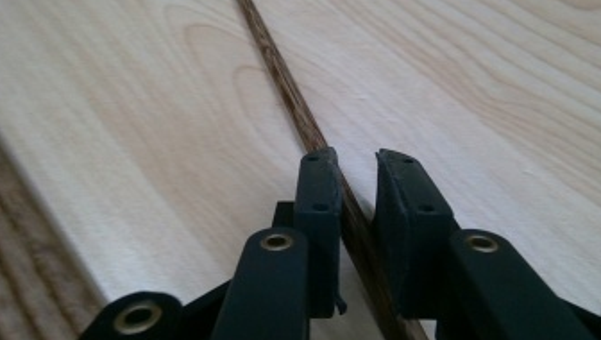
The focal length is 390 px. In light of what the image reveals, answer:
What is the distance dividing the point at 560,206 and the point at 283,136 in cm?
8.6

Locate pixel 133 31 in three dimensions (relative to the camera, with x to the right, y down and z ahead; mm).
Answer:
(-63, -52, 150)

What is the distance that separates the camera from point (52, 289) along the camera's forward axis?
10.3 cm

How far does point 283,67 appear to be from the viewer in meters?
0.14

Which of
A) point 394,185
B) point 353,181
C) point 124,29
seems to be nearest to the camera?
point 394,185

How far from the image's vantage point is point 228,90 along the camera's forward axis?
0.441 ft

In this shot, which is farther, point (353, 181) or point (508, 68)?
point (508, 68)

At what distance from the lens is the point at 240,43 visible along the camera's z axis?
0.14 meters

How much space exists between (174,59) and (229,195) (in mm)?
59

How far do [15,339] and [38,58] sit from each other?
3.84 inches

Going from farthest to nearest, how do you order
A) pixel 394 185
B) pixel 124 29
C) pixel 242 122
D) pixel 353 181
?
pixel 124 29 > pixel 242 122 > pixel 353 181 > pixel 394 185

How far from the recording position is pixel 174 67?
140 mm

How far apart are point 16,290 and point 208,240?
49mm

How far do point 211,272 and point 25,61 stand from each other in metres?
0.11

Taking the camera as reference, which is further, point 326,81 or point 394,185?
point 326,81

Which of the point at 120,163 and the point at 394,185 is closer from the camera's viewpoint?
the point at 394,185

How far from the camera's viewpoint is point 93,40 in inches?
5.85

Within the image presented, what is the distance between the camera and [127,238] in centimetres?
11.1

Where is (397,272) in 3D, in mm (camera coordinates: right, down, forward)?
(20, 21, 77)

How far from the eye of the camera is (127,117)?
13.1 centimetres

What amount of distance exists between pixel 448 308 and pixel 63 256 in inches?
3.85

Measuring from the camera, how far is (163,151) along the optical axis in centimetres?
12.4

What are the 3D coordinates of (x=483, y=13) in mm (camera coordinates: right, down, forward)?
(71, -61, 146)
